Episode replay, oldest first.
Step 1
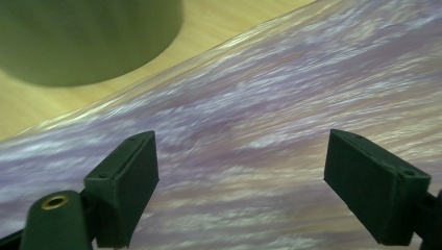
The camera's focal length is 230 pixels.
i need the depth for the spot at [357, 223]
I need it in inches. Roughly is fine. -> Roughly 5 inches.
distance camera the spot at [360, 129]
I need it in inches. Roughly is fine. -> Roughly 6 inches.
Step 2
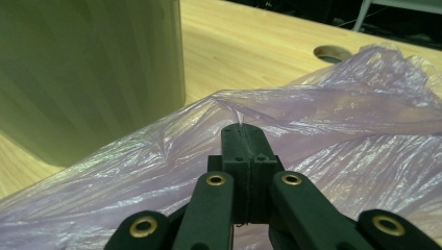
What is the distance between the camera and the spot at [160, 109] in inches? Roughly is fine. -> Roughly 8 inches.
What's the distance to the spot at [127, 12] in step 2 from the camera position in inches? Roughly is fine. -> Roughly 5 inches.
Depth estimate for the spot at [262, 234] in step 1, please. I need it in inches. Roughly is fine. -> Roughly 4 inches.
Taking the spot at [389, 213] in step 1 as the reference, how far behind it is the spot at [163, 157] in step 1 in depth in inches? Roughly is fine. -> Roughly 3 inches.
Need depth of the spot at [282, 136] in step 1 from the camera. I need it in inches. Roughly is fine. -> Roughly 6 inches.
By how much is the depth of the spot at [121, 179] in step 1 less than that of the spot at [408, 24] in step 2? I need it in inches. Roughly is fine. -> 60 inches.
